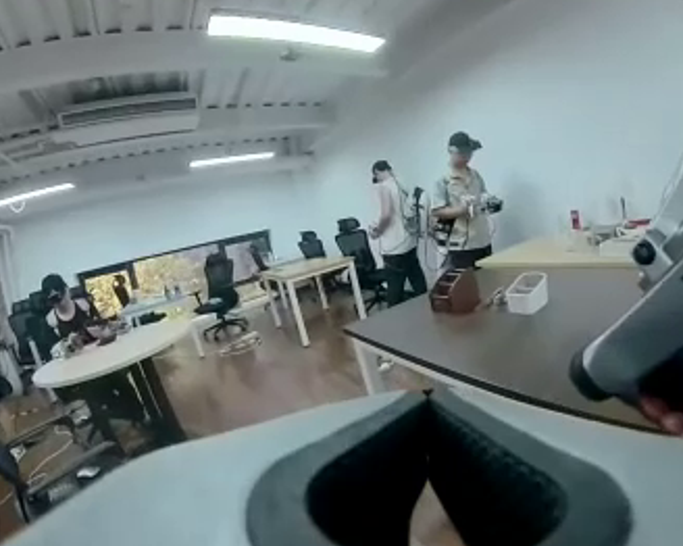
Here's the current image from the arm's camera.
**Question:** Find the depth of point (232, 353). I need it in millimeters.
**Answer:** About 3624 millimeters

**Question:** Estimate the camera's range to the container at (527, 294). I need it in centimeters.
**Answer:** About 77.3 centimeters

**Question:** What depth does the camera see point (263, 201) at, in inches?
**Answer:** About 227.2 inches

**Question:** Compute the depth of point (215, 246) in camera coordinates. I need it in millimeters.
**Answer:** About 5563 millimeters

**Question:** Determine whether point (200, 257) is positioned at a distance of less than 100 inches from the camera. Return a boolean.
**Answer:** False

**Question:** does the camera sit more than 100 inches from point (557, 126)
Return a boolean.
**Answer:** False

